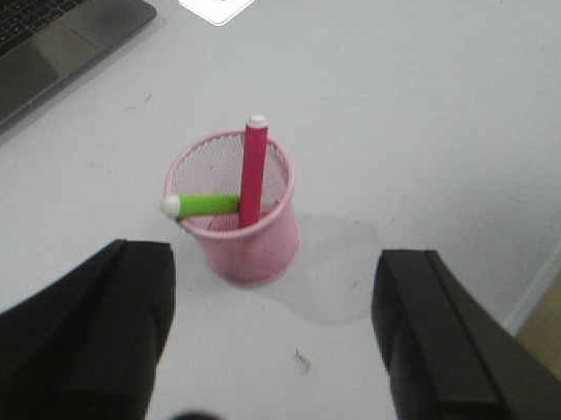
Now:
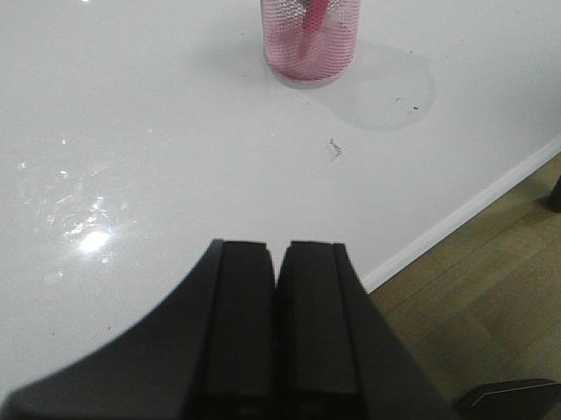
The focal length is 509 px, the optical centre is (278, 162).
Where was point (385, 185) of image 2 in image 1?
[365, 398]
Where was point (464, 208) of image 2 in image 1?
hidden
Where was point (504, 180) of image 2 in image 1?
hidden
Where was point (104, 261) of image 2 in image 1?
out of view
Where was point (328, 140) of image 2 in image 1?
[293, 353]
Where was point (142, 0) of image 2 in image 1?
[64, 212]
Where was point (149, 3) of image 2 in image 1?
[73, 214]
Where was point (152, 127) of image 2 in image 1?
hidden
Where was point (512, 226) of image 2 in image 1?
hidden
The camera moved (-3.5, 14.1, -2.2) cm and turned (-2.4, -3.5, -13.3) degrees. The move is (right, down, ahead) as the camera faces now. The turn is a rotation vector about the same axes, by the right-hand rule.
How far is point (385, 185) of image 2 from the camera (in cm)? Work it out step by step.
Match in image 1: (365, 398)
Lens distortion: small
Without the rotation = (365, 398) rotated by (2.4, 3.5, 13.3) degrees = (341, 392)
Disparity in y = 392 - 185 = 207 px
Pixels from centre = 392 - 162 = 230 px
Depth = (focal length * move down - pixels from centre * move ahead) / disparity = (509 * 14.1 - 230 * (-2.2)) / 207 = (7176.9 - (-506)) / 207 = 7682.9 / 207 = 37.1 cm
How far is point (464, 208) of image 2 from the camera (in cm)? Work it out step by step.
Match in image 1: hidden, so can't triangulate
Depth ≈ 36.1 cm
